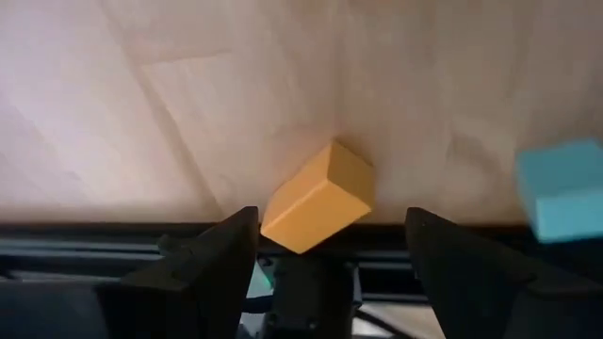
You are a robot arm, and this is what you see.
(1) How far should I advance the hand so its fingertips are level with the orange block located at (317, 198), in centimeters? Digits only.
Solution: 3.6
